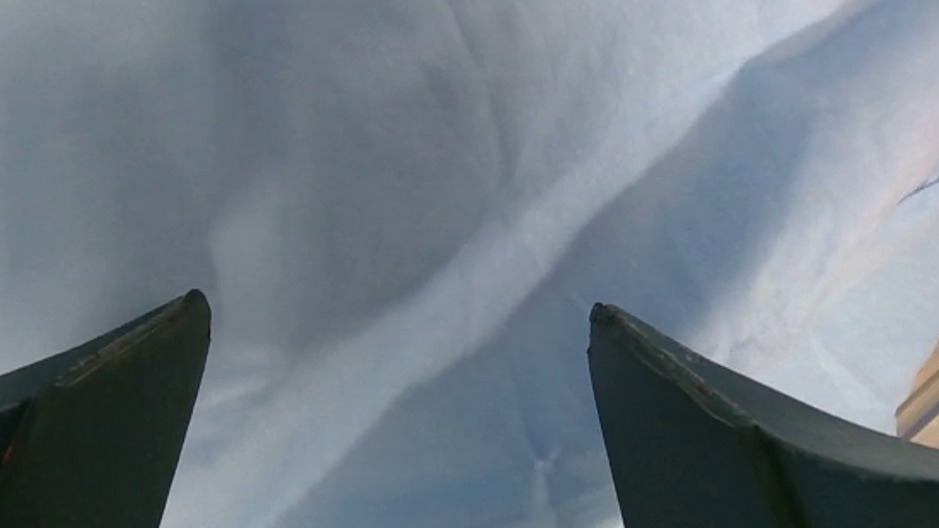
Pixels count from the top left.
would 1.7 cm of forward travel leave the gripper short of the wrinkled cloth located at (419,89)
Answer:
Yep
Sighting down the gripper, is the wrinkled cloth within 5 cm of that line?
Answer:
Yep
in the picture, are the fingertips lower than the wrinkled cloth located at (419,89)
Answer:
Yep
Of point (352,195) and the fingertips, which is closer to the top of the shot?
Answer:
Point (352,195)
